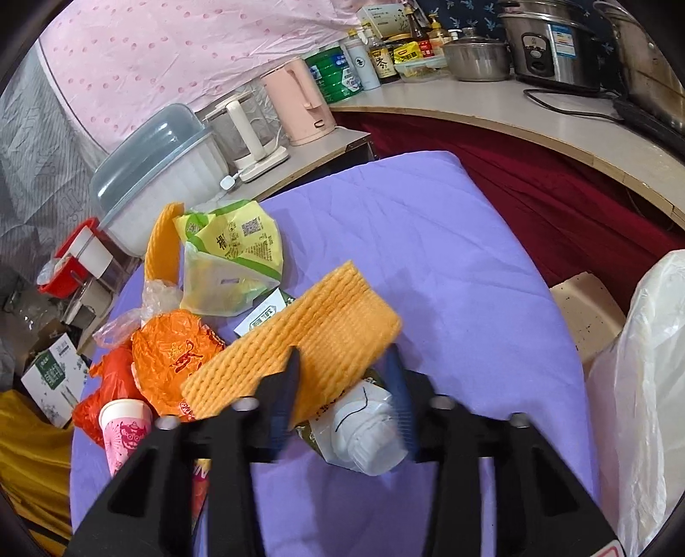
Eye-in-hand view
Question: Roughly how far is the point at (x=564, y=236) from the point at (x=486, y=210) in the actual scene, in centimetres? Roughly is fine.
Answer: 28

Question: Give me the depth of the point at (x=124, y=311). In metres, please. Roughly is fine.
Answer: 0.36

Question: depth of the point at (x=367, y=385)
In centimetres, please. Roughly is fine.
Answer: 12

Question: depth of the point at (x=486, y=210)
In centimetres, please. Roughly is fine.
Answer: 22

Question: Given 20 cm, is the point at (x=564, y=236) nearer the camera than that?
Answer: No

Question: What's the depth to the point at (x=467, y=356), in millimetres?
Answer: 148

